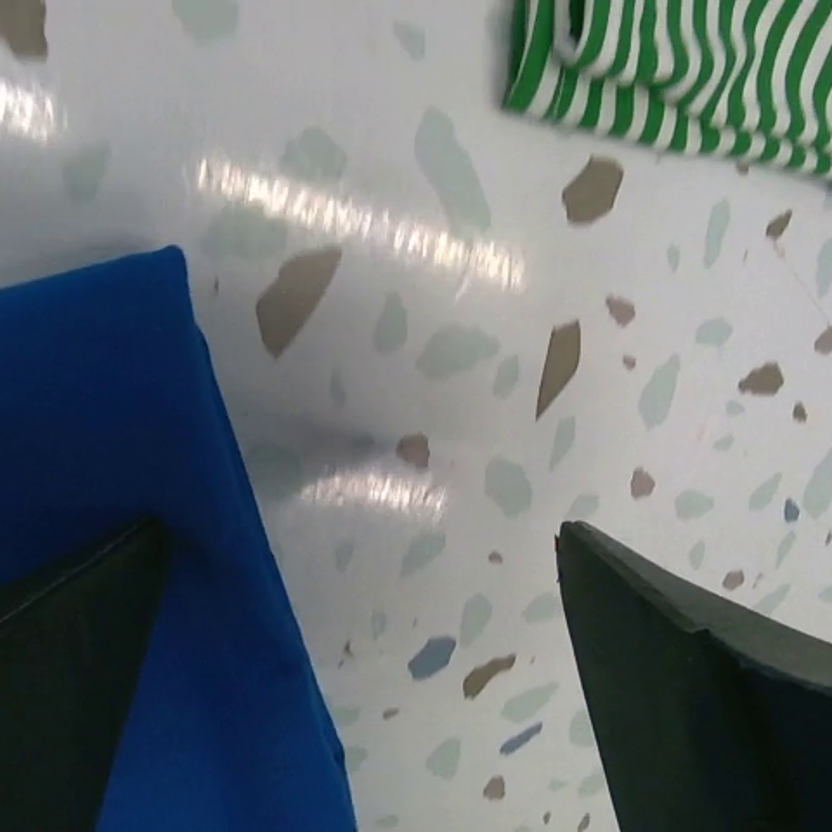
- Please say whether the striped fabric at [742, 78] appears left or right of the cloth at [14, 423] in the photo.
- Right.
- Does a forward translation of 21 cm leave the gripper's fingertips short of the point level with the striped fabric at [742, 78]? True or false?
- False.
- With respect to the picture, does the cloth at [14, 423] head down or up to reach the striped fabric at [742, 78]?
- Up.
